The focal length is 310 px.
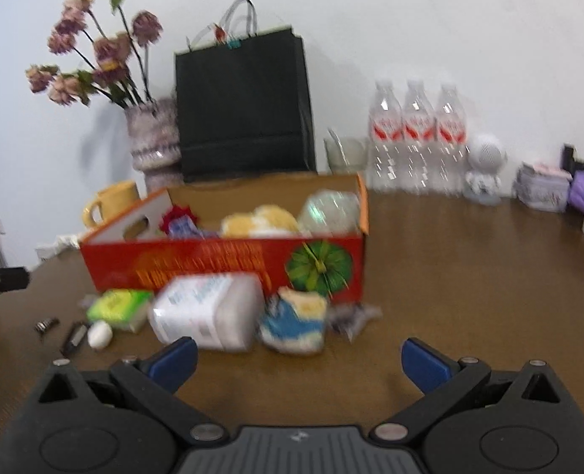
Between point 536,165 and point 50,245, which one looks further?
point 50,245

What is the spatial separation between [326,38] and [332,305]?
1.758ft

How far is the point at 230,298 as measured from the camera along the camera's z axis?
9.23 inches

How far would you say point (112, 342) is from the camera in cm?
25.7

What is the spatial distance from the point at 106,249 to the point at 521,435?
36.9 cm

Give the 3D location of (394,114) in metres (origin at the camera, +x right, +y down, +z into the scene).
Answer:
(0.187, -0.231, 0.533)

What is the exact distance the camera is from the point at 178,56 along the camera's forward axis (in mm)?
520

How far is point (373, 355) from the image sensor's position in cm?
22.1

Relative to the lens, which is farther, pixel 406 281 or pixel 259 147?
pixel 259 147

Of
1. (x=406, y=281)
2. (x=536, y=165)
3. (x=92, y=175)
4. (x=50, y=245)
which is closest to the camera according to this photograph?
(x=406, y=281)

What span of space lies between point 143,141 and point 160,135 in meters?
0.038

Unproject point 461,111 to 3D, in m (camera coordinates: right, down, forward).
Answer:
(0.313, -0.245, 0.495)

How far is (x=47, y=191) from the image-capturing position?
0.899 metres

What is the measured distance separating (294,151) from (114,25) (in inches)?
25.60

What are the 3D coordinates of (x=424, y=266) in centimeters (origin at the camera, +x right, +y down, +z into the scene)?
(15.0, 3.2, 33.2)

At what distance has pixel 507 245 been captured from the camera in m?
0.358

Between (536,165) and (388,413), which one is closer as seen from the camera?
(388,413)

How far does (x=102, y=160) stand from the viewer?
0.789m

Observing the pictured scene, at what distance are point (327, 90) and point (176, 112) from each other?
1.052 feet

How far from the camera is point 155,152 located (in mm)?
603

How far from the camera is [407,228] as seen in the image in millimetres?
434

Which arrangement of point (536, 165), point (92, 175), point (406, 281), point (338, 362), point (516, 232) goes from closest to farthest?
1. point (338, 362)
2. point (406, 281)
3. point (516, 232)
4. point (536, 165)
5. point (92, 175)

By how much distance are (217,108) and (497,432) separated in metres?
0.604
